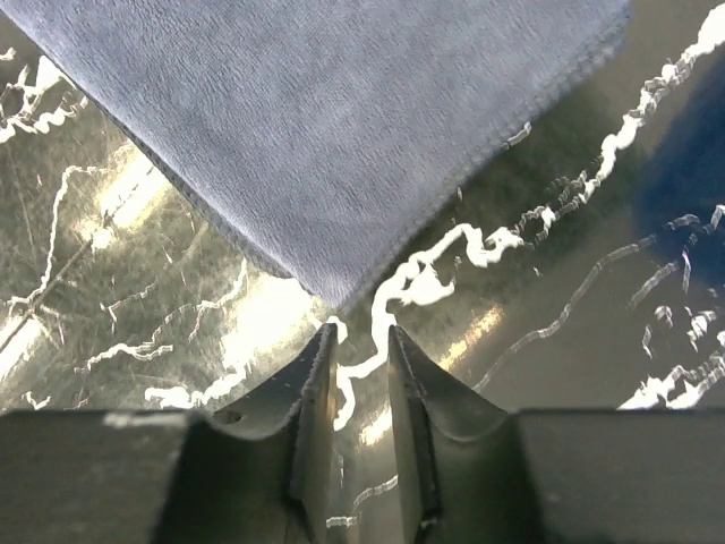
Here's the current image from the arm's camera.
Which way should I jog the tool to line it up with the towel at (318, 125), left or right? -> left
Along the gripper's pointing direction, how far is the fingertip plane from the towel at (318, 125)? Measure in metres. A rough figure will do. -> 0.08 metres
